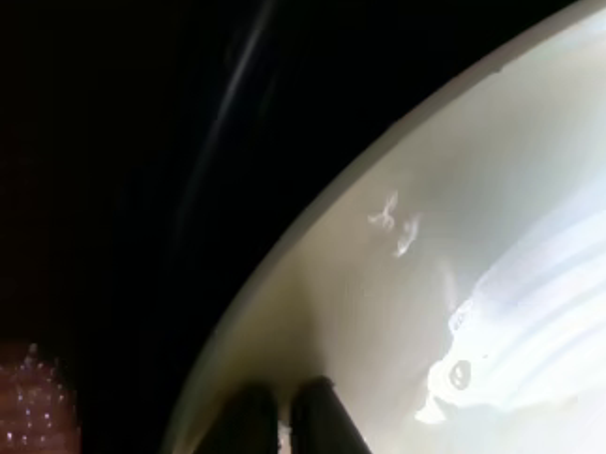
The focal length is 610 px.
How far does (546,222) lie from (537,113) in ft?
0.056

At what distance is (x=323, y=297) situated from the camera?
3.32 inches

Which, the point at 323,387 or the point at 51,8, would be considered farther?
the point at 323,387

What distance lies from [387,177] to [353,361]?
0.029 metres

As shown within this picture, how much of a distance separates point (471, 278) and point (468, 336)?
1.0 centimetres

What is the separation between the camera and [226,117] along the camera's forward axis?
0.235ft

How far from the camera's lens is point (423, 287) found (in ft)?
0.289

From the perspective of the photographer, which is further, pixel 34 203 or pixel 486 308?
pixel 486 308

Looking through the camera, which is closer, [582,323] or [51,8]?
[51,8]

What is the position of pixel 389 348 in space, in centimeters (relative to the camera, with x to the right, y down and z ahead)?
(1.3, 1.8, 9.1)

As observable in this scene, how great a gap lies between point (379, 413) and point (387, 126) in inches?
1.80

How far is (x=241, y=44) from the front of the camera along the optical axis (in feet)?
0.225

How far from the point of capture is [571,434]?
0.111 m

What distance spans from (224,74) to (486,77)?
0.033 metres

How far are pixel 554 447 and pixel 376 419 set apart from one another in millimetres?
38

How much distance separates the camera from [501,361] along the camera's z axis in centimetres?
9.9

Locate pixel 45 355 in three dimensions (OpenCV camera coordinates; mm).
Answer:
(-33, 17, 79)

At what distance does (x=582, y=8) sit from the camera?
0.078 m

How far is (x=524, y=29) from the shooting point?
7.6 cm

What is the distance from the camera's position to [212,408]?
3.46 inches

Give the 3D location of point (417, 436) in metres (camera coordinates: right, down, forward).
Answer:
(0.018, 0.034, 0.101)
